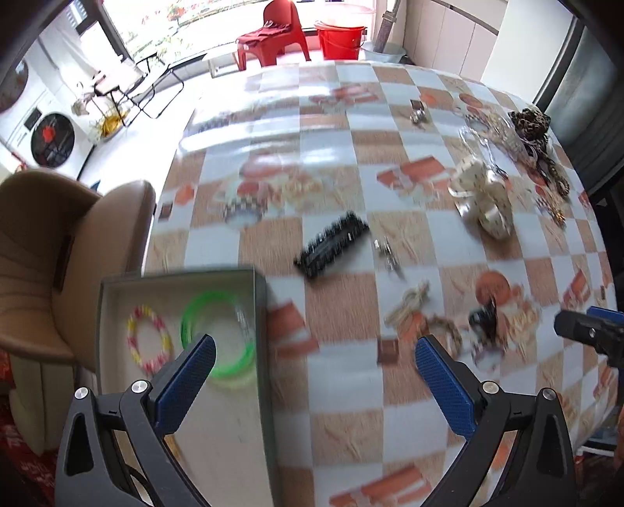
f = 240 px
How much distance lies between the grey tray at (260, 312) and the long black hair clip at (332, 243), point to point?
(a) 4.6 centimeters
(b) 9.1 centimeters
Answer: b
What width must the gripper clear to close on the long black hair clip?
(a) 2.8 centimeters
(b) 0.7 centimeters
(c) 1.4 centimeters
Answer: a
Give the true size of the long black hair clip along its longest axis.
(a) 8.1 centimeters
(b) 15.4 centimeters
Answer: a
